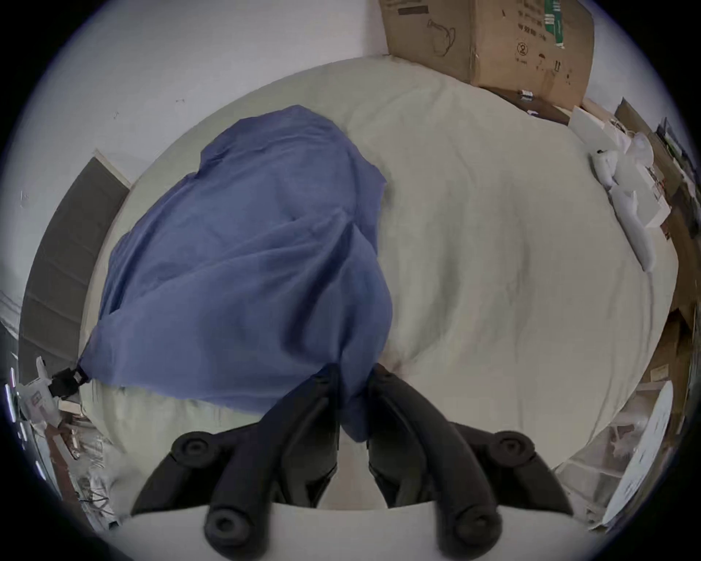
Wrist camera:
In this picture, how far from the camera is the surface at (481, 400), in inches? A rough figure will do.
4in
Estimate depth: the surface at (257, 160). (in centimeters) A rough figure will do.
23cm
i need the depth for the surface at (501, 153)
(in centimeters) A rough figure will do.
17cm
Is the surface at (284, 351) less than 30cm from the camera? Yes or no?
yes
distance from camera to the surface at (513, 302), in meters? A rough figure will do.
0.12m
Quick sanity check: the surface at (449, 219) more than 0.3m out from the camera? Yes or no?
no
